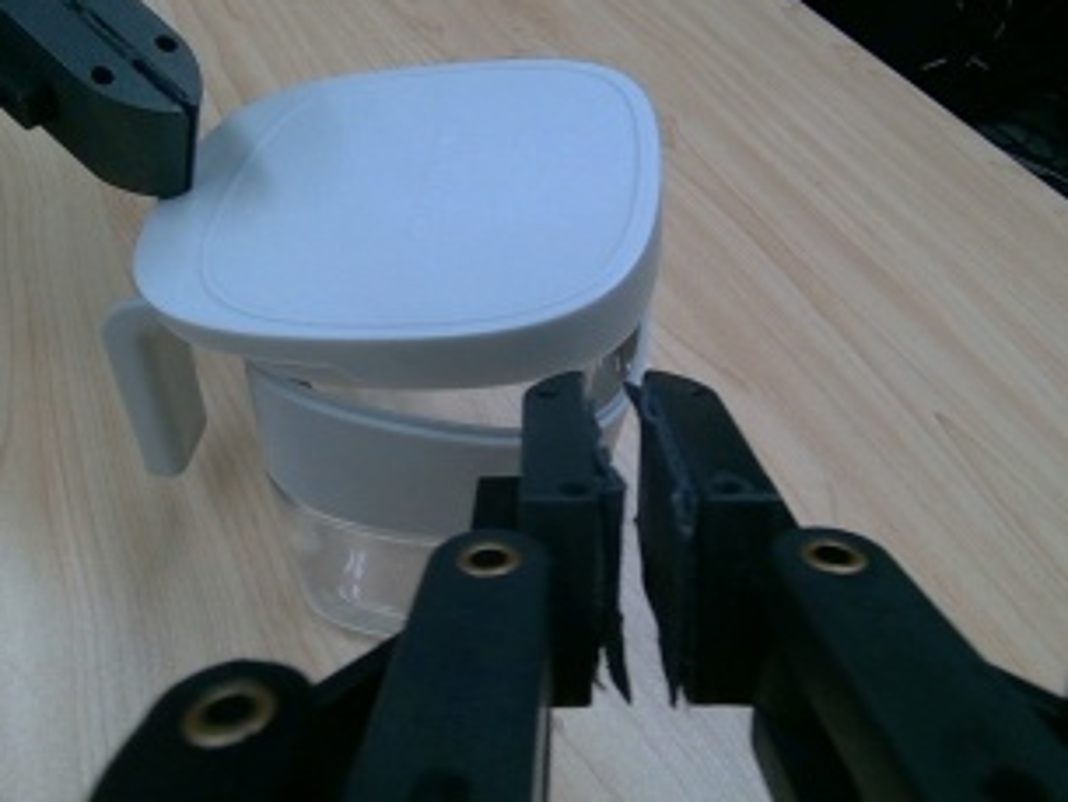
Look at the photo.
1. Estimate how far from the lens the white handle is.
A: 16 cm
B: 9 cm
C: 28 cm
A
